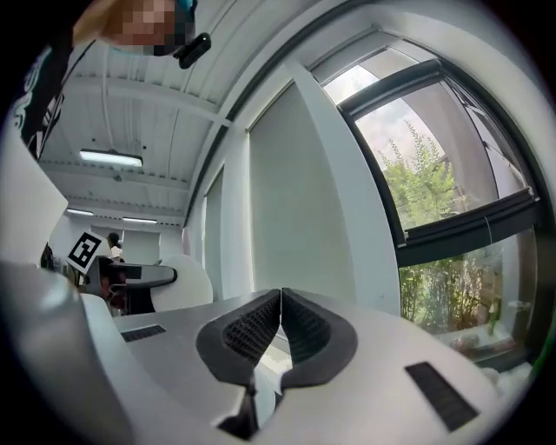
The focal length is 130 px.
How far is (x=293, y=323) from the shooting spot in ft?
0.276

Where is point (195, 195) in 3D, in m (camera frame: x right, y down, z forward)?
(-2.057, -0.704, 2.909)

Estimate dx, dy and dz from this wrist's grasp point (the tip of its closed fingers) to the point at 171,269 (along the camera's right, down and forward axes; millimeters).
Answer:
(-159, 19, 57)

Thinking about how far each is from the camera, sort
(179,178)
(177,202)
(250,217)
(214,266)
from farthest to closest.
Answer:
1. (177,202)
2. (179,178)
3. (214,266)
4. (250,217)

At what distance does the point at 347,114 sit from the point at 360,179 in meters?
0.663

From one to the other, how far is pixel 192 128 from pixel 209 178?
890 mm

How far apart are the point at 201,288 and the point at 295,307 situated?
6.78 inches

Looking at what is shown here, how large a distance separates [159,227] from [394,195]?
685.9 centimetres

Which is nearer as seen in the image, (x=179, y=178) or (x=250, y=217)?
(x=250, y=217)

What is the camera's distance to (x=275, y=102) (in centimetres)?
100.6

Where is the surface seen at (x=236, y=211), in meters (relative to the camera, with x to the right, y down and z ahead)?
(-0.348, -0.098, 1.053)

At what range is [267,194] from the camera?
0.925m

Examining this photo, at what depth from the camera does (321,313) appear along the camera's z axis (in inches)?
2.56

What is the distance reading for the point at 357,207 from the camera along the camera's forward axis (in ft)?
0.974

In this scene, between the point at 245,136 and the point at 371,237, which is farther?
the point at 245,136

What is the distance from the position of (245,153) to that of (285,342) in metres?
1.771

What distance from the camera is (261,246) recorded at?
3.008 ft

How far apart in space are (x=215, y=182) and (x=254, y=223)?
5.452ft

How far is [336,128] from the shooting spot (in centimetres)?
34.7

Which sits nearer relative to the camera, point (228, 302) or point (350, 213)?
point (228, 302)

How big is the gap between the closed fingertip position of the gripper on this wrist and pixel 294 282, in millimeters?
624

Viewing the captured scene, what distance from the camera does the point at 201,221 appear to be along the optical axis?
253.1 cm

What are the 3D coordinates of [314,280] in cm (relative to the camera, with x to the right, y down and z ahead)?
(16.8, 26.6, 57.7)

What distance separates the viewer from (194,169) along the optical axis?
7.411 feet

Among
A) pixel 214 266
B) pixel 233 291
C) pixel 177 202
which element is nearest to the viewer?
pixel 233 291

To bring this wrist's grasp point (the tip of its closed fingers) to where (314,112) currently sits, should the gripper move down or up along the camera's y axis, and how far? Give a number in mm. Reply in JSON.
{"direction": "up", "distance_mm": 493}

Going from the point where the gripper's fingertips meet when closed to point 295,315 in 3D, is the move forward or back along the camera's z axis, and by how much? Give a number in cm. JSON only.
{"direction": "back", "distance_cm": 2.5}
